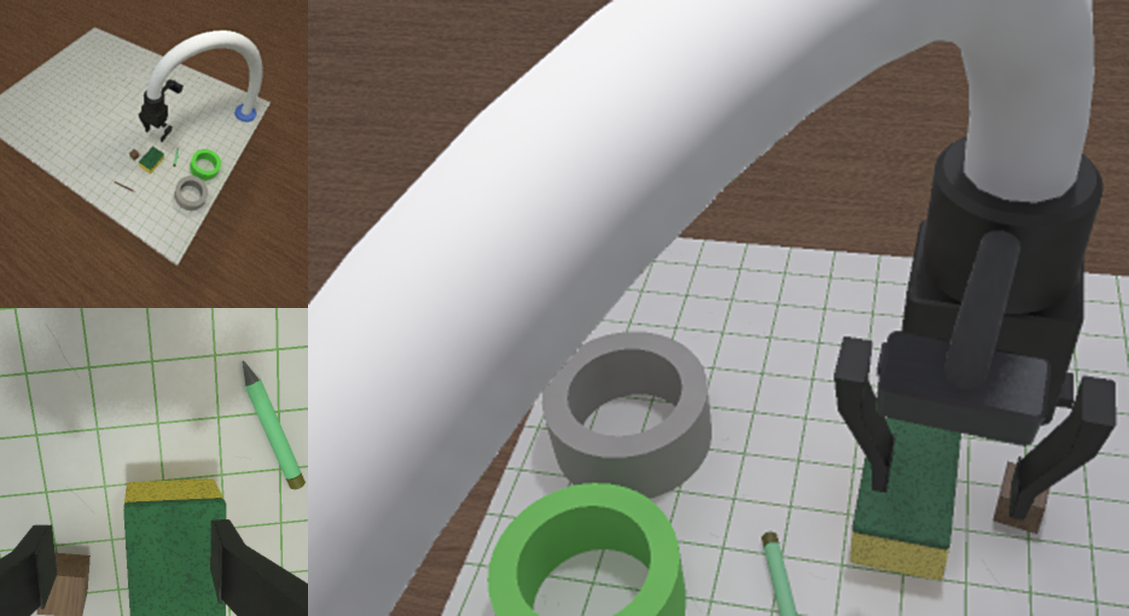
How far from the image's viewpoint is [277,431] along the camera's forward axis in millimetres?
260

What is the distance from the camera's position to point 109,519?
11.20 inches

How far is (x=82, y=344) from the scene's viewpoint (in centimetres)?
25.4

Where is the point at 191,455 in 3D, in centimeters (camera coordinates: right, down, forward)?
(2.3, -0.4, 27.4)

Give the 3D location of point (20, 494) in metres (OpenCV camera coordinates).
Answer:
(-0.084, 0.020, 0.278)

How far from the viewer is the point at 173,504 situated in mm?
239

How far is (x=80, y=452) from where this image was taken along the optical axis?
27.1 cm

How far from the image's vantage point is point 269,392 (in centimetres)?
26.4

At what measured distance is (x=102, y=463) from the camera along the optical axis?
10.78 inches

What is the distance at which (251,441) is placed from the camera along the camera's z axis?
10.71 inches

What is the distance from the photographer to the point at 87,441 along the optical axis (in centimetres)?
27.0
